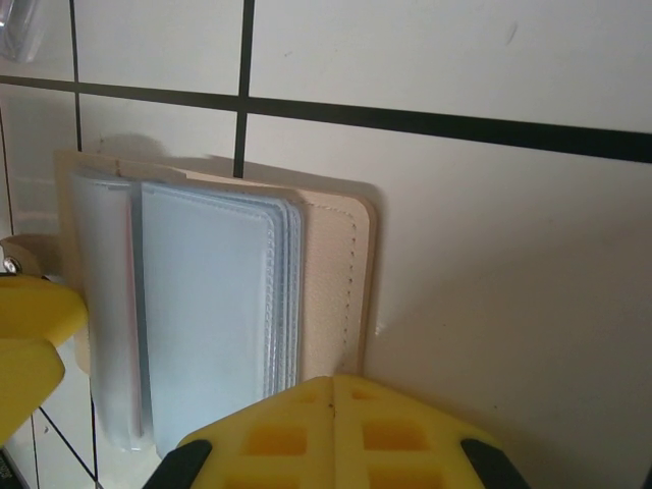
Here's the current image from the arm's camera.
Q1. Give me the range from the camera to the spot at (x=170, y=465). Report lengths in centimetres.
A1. 5.8 cm

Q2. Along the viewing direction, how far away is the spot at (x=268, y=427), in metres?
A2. 0.071 m

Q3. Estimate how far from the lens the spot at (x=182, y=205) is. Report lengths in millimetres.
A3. 108 mm

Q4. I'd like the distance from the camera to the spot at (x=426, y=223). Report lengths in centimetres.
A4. 7.6 cm

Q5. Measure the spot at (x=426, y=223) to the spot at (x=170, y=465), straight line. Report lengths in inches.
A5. 2.3 in

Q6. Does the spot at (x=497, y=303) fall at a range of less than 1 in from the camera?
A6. no

